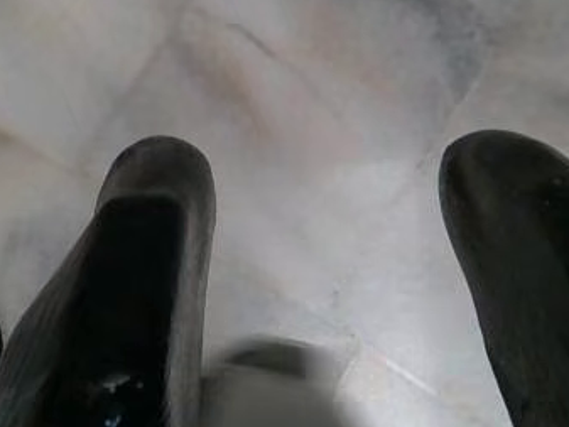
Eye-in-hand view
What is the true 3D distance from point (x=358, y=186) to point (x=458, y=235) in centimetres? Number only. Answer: 56.8
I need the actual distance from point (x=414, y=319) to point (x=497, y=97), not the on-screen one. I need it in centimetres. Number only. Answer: 22.8
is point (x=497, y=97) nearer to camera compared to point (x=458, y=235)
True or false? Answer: false
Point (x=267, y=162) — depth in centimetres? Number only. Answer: 65.9
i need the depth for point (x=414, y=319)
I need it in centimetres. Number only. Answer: 66.0
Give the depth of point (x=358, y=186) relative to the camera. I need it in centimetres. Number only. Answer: 66.3
